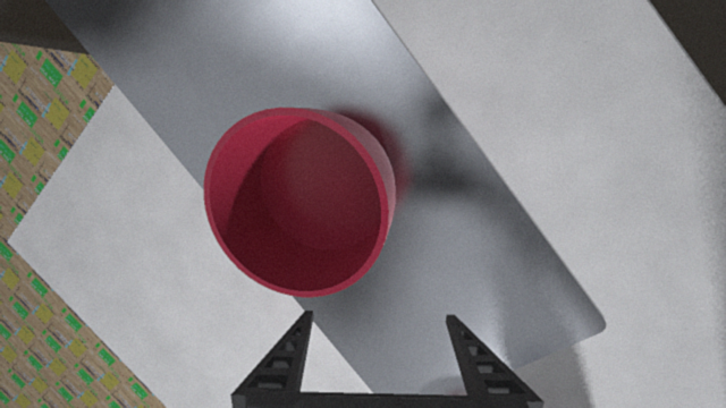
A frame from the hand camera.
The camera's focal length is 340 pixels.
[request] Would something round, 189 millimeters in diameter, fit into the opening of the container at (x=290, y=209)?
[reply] No
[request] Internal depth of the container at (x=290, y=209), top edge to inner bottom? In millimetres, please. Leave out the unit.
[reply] 59
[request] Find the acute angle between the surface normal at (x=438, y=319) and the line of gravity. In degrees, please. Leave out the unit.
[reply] 0
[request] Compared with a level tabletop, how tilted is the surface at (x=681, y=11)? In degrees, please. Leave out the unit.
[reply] 90
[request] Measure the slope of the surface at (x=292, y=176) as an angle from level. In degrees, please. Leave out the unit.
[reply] 0
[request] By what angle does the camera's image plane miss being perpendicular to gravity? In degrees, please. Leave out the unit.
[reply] 20
